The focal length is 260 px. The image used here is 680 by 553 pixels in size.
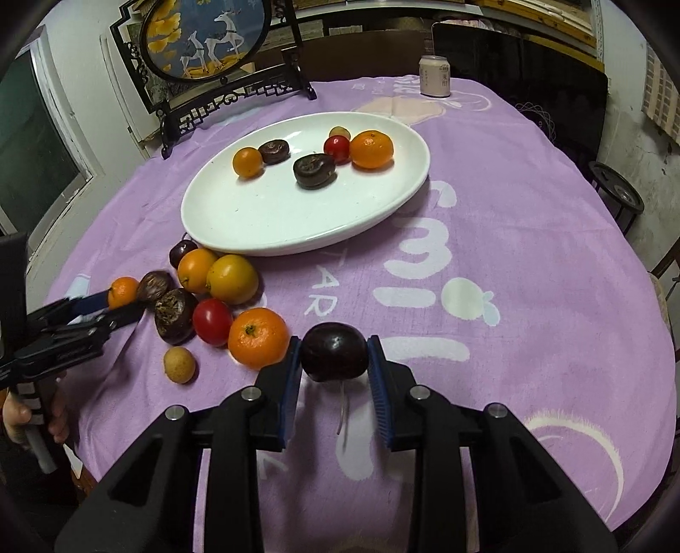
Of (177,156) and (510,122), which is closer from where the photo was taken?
(510,122)

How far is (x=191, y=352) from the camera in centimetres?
17.0

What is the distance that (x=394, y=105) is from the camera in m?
0.385

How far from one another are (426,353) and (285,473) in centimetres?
10.7

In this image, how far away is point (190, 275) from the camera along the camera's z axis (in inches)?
6.90

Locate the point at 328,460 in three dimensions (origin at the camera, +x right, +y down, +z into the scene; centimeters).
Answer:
(-0.4, 9.8, 11.5)

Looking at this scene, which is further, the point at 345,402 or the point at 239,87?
the point at 239,87

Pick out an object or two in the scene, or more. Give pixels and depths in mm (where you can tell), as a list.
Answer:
- small yellow fruit (179,365): 145 mm
- white oval plate (238,221): 239 mm
- can (434,77): 379 mm
- dark plum (335,351): 107 mm
- black stand (204,43)

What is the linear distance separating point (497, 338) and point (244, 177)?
298 mm

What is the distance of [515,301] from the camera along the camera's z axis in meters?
0.147

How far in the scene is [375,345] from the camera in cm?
11.0

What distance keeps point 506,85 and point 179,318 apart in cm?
298.5

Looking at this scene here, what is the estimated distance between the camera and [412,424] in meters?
0.066

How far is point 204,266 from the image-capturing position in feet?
0.588

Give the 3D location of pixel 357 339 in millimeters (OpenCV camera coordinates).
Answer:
(9, 26, 111)

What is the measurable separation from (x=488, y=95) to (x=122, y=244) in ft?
2.459

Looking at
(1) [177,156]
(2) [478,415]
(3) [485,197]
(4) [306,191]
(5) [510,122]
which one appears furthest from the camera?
(1) [177,156]

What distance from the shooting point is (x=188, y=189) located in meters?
0.249
